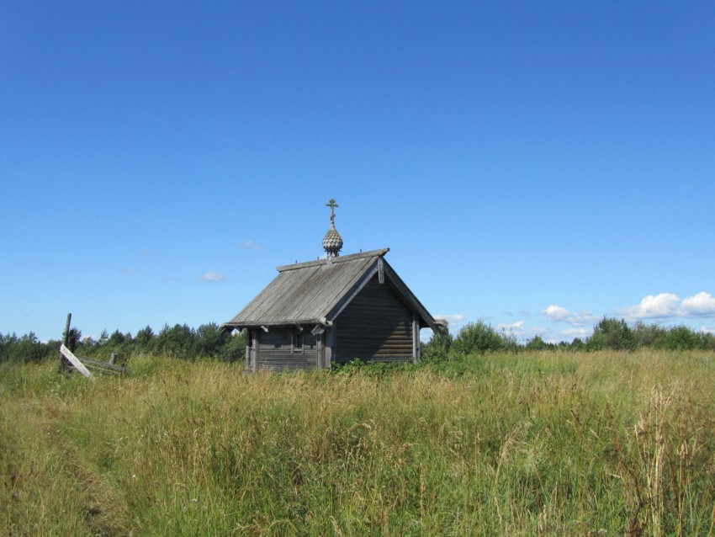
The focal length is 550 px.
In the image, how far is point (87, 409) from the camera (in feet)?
35.2

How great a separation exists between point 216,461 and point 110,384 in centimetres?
1004

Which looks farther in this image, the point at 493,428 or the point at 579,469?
the point at 493,428

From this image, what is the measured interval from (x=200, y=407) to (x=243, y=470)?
2283mm

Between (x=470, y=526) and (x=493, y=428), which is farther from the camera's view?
(x=493, y=428)

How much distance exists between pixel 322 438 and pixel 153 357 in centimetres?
1515

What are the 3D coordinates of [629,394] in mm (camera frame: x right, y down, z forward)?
(3743, 1730, 7516)

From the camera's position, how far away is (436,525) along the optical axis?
150 inches

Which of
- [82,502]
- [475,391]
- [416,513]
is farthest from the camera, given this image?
[475,391]

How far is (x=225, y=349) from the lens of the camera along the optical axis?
37969 millimetres

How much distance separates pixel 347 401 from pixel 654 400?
4358mm

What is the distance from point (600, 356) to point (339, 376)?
611 inches

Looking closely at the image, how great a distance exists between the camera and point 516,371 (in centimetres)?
1096

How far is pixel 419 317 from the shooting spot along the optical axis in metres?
21.3

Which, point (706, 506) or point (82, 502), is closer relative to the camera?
point (706, 506)

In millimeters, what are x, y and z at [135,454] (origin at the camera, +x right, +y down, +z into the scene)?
(-2874, 2396, 7059)

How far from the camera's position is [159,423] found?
7.55 metres

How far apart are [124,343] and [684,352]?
31.4 meters

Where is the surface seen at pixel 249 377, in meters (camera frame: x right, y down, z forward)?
(-2.03, 2.04, 10.24)

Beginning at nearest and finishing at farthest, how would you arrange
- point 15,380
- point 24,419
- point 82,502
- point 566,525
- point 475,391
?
point 566,525, point 82,502, point 475,391, point 24,419, point 15,380

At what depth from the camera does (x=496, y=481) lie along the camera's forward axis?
12.9ft

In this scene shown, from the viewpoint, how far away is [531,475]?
4734 millimetres

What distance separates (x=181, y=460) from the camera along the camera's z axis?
590 cm
